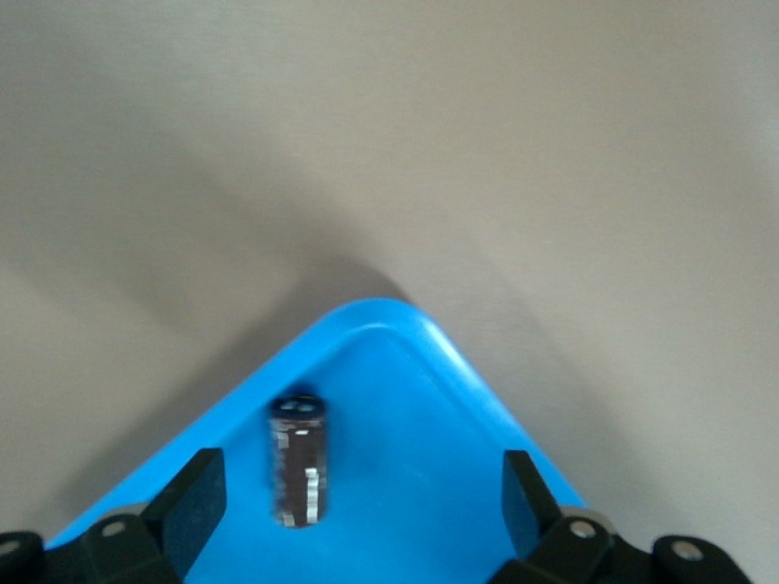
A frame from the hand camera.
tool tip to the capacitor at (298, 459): 7.3 centimetres
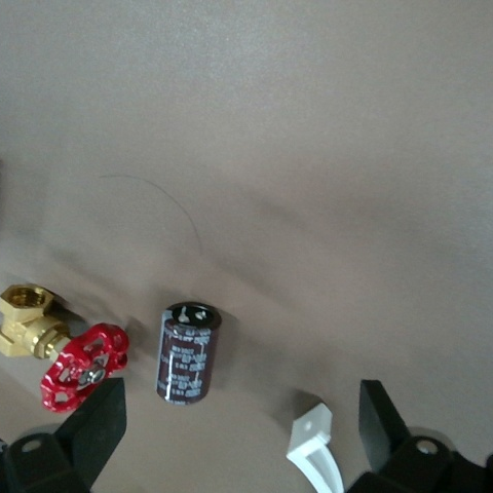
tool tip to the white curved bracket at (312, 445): 6.4 centimetres
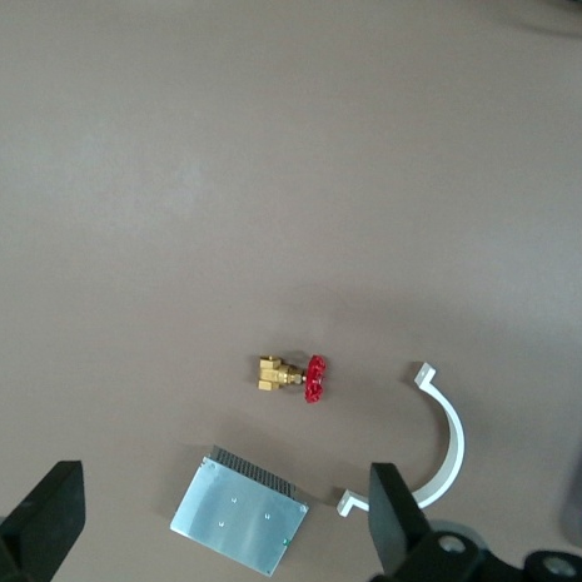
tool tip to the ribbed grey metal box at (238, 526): 42.4 centimetres
